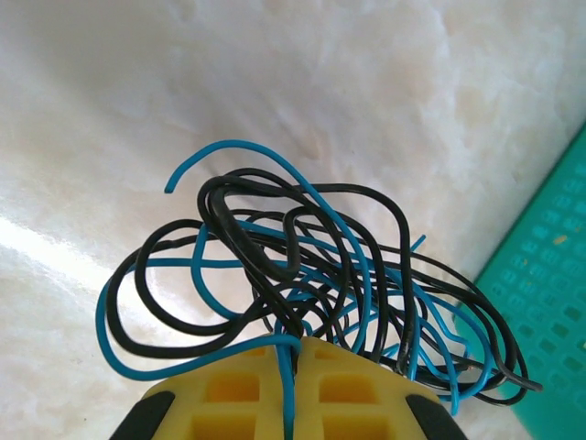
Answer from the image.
depth at the point at (546, 247): 0.207 m
which nearer the point at (77, 413) or the point at (496, 280): The point at (77, 413)
more distant: the point at (147, 59) or the point at (353, 52): The point at (353, 52)
